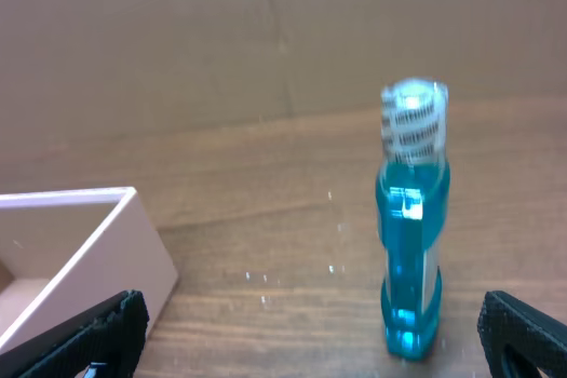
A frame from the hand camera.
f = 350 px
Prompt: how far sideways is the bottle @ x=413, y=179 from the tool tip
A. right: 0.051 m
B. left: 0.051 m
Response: A

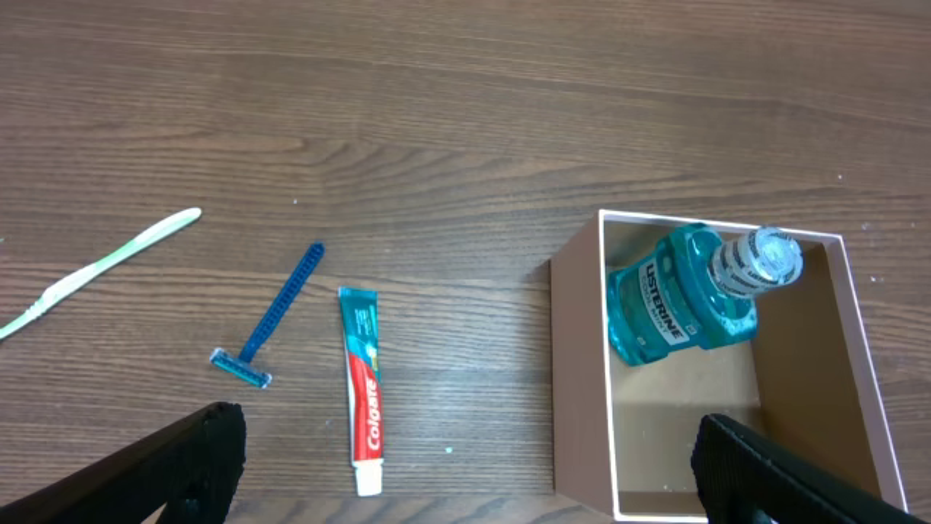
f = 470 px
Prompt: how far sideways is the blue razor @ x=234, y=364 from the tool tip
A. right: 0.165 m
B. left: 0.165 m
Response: B

